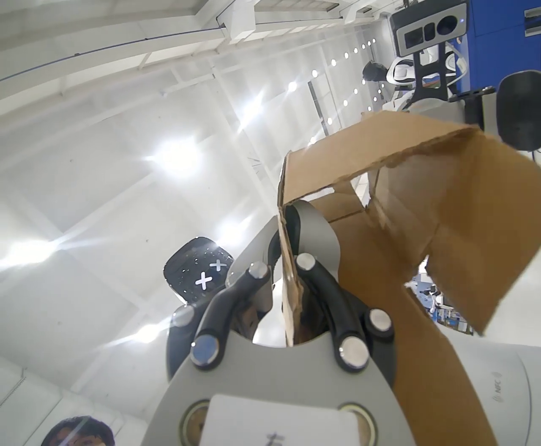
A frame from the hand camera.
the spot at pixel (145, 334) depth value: 3.83 m.
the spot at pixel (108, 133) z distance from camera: 3.27 m.
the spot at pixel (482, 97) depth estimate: 0.17 m.
